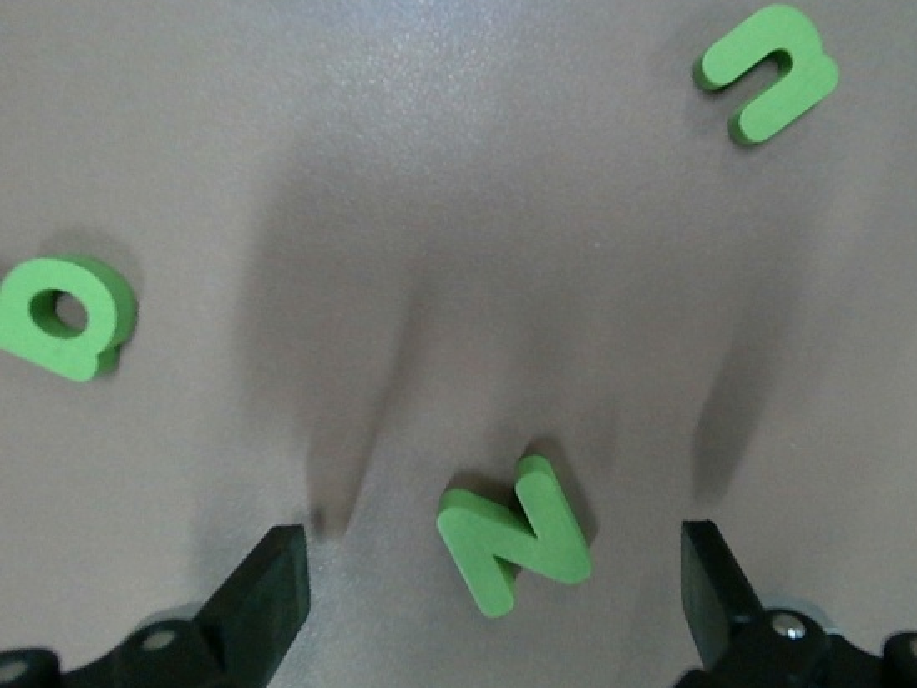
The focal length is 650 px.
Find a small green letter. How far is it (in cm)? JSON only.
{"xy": [35, 333], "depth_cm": 13.6}
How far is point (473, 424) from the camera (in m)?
0.15
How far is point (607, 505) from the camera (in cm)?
16.0
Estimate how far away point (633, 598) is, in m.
0.17
